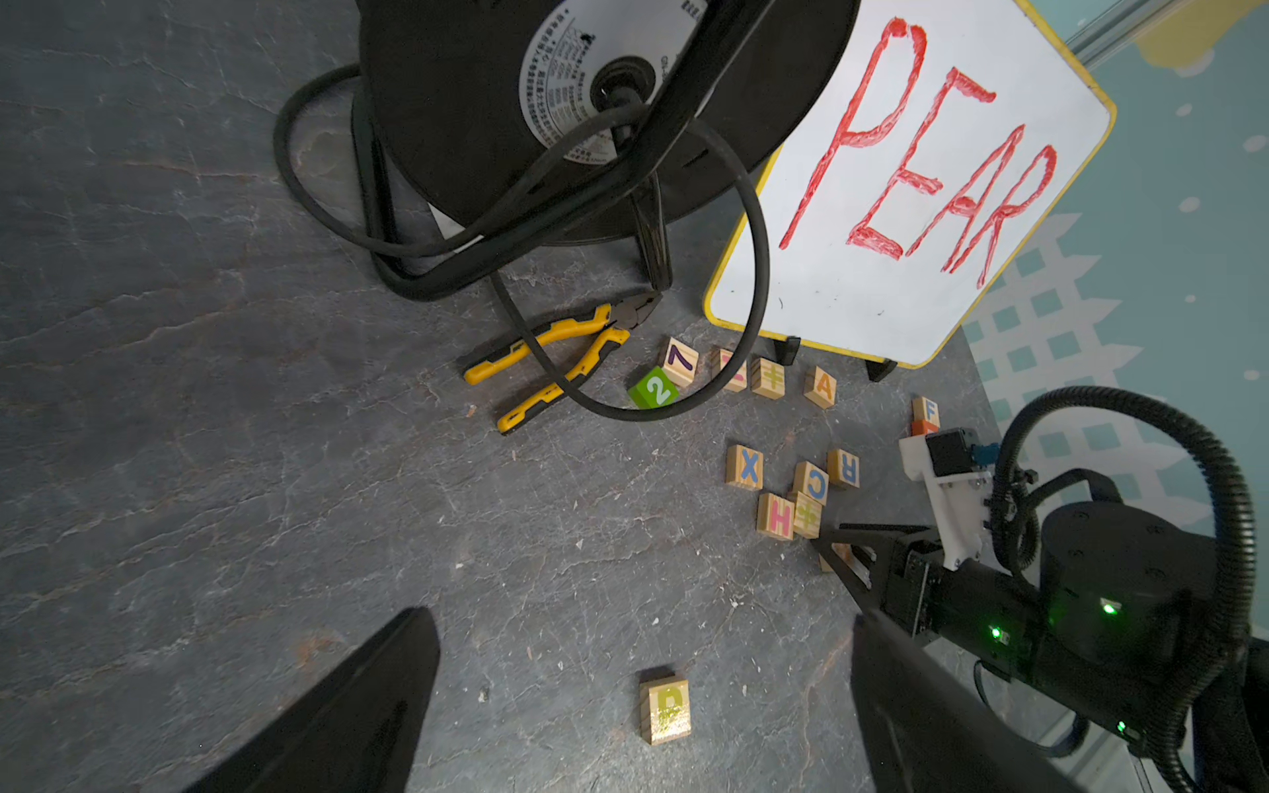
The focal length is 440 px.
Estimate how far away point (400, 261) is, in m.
0.286
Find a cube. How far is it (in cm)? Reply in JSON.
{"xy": [654, 392], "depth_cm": 35.0}
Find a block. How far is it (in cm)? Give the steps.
Pixel: (663, 695)
Endpoints: (640, 712), (690, 708)
Size in the image = √((690 − 640)² + (712 − 708)²) = 50 px
Actual size ≈ 3.3 cm
Distance = focal length × actual size ÷ size in the image = 440 × 3.3 ÷ 50 = 29.0 cm
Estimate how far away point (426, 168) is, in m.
0.221
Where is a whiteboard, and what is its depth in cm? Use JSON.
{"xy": [958, 122], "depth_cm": 35.4}
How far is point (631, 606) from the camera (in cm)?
30.5
